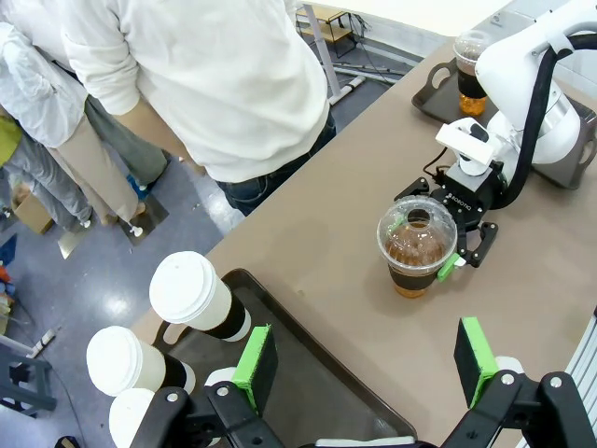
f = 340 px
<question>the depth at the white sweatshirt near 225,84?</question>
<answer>20.4 in</answer>
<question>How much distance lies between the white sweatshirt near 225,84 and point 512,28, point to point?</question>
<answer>62.9 in</answer>
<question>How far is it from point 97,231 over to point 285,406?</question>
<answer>81.1 in</answer>
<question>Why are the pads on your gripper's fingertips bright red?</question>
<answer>They aren't red; the pads on your fingertips are bright green and black.</answer>
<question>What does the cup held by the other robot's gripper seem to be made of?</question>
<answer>It seems to be made of clear plastic, with a dark sleeve around it.</answer>
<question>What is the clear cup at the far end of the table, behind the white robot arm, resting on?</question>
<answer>A dark tray</answer>
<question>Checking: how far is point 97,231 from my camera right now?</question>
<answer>78.5 in</answer>
